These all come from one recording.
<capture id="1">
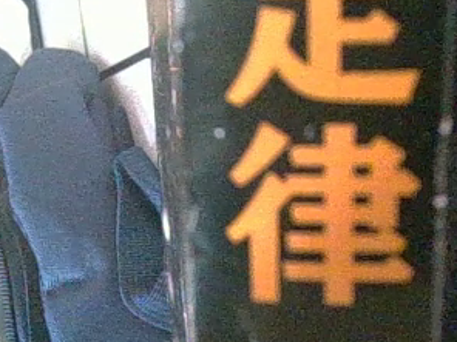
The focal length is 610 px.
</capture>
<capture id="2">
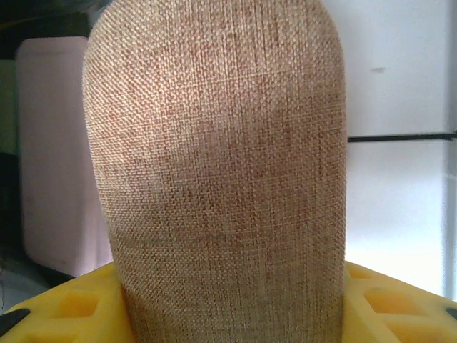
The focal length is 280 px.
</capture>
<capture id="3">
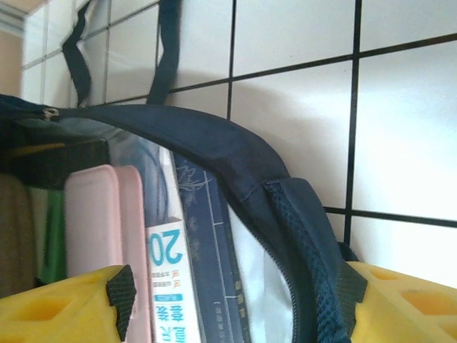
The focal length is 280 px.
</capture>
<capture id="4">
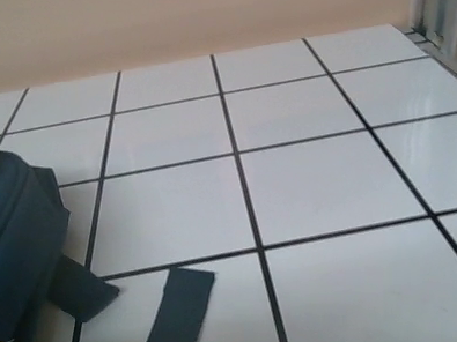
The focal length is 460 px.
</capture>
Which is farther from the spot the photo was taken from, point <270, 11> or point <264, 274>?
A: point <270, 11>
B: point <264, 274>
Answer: A
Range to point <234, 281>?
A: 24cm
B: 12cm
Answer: A
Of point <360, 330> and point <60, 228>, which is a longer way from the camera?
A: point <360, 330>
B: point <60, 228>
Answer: B
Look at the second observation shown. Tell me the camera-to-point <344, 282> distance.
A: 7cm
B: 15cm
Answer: A
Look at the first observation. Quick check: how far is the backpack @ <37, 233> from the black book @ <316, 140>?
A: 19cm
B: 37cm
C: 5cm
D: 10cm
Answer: A
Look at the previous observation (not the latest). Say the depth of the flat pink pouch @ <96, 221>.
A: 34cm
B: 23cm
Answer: B
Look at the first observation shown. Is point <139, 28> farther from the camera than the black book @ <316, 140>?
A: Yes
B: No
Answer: A
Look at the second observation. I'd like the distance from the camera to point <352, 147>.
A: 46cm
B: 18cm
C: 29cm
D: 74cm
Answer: B
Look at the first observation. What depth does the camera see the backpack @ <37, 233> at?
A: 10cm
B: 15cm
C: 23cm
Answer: C
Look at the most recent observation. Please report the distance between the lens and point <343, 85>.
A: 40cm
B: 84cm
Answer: A
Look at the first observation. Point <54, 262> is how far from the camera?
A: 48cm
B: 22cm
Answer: B
